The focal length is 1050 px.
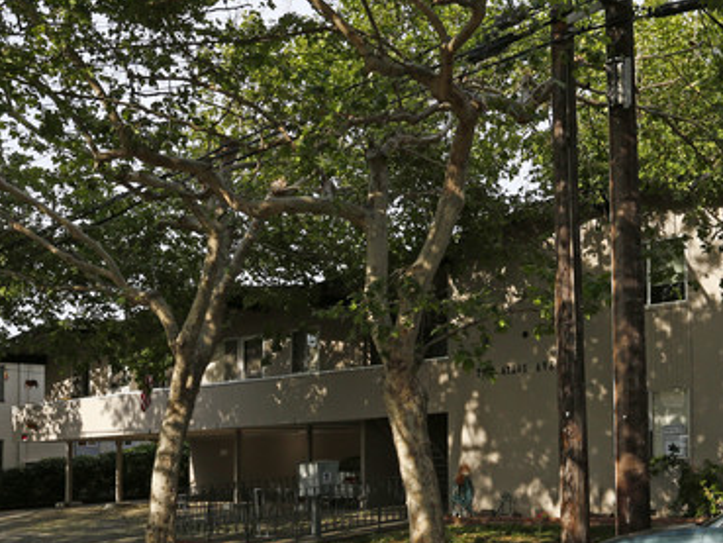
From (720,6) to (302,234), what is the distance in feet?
41.9

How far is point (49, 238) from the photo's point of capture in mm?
21810

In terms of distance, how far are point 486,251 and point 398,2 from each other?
5428 mm

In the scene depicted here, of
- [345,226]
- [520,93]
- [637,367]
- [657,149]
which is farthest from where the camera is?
[345,226]

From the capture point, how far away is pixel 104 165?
1584cm

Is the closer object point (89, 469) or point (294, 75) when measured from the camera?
point (294, 75)

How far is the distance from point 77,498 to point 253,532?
20720 millimetres

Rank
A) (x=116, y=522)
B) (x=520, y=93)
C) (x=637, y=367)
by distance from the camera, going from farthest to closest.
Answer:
1. (x=116, y=522)
2. (x=520, y=93)
3. (x=637, y=367)

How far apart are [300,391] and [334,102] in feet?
46.5

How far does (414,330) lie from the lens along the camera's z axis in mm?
13843

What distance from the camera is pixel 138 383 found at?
29.4 m

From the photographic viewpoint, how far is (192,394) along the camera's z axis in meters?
18.1

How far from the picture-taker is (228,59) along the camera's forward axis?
51.5ft

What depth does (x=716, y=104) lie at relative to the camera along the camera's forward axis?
48.7 feet

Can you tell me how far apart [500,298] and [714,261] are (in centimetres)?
488

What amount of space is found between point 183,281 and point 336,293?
3.79 m

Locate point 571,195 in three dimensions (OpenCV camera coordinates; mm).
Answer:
(2551, -933, 12687)

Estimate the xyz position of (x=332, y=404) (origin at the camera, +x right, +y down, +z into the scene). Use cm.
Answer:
(-71, 329, 2605)

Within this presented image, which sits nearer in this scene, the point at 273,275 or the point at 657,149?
the point at 657,149

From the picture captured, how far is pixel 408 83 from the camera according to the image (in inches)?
629

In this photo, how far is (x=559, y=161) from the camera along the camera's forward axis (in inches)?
506

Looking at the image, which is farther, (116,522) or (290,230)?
(116,522)

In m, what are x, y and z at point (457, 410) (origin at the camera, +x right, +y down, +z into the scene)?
(2.06, 2.99, 22.43)
